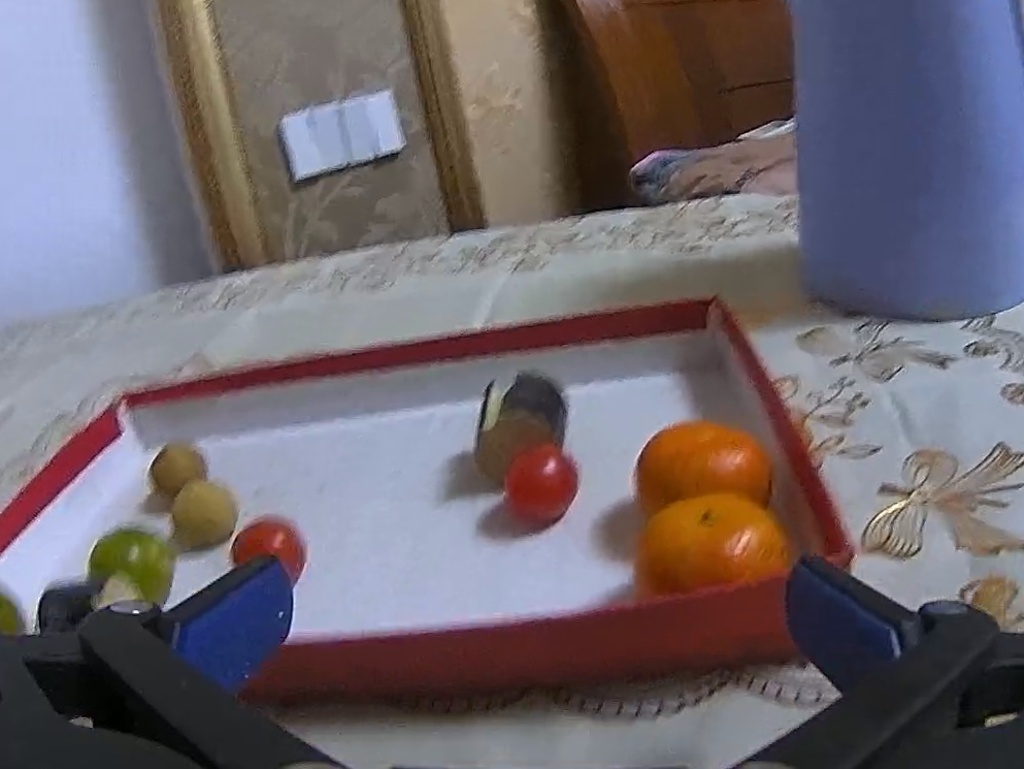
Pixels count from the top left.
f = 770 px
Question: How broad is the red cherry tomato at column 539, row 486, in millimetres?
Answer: 24 mm

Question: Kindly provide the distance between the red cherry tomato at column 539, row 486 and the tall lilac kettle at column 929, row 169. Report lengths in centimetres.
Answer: 25.9 cm

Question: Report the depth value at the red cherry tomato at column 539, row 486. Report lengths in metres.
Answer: 0.261 m

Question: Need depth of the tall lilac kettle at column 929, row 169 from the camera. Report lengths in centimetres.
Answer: 34.6 cm

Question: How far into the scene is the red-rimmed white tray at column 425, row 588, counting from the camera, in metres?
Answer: 0.249 m

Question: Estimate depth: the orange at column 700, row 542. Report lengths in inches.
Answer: 7.8 in

